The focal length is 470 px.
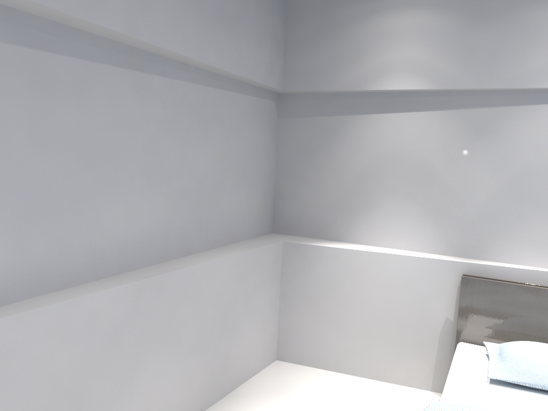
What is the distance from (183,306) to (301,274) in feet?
3.68

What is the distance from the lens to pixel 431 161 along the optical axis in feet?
10.6

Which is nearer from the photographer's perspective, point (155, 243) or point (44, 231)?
point (44, 231)

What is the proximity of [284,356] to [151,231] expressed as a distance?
1.58 metres

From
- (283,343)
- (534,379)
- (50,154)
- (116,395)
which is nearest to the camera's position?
(50,154)

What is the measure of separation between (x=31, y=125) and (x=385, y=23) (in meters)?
2.36

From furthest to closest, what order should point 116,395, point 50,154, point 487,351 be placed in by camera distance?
1. point 487,351
2. point 116,395
3. point 50,154

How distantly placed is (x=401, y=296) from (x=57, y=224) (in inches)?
86.8

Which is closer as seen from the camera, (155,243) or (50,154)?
(50,154)

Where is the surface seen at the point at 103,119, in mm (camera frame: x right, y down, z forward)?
(-772, -388, 2141)

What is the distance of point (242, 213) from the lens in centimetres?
334

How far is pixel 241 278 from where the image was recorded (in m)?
3.01

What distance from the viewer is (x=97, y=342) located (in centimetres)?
205

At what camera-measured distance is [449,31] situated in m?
3.04

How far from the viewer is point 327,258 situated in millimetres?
3348

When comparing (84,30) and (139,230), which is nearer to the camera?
(84,30)

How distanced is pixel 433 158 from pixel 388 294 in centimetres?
97

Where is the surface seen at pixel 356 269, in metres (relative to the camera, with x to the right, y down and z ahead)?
(0.57, 0.45, 3.28)

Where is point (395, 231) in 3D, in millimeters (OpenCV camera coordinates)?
(862, 188, 3359)

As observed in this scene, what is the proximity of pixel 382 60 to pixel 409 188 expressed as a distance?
893 mm

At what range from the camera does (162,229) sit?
2.59m

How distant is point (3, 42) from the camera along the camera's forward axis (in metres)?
1.70

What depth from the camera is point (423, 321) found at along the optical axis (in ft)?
10.3
